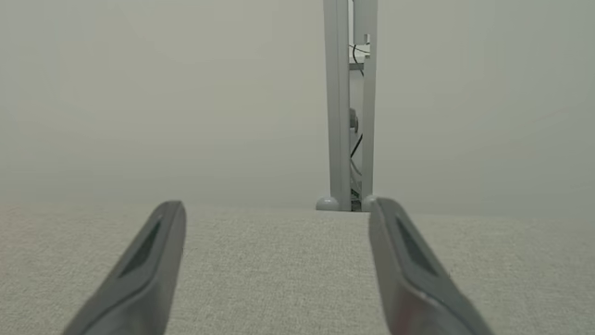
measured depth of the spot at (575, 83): 65.1 centimetres.
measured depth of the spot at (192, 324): 30.5 centimetres.
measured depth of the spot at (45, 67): 73.8 centimetres.
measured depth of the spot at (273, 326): 30.1 centimetres.
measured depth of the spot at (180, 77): 72.3 centimetres.
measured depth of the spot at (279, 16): 66.9 centimetres.
